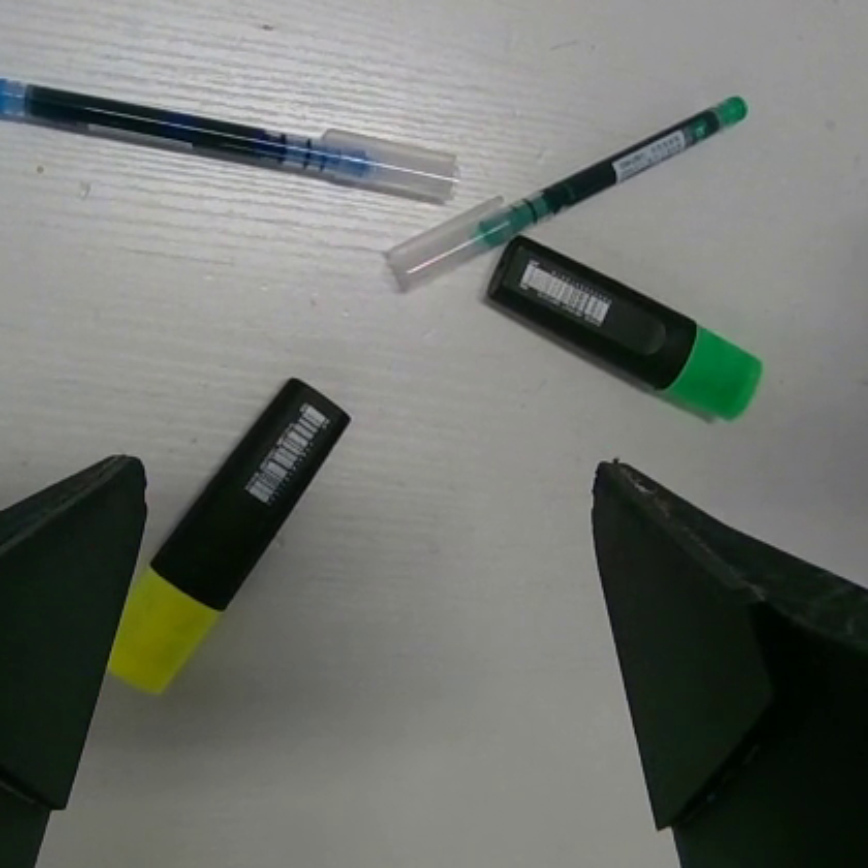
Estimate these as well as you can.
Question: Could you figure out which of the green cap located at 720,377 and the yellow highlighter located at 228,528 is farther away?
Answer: green cap

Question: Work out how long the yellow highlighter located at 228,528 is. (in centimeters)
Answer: 10.4

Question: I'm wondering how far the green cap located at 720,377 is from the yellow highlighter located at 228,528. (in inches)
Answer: 7.0

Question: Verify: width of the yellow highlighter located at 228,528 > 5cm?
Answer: no

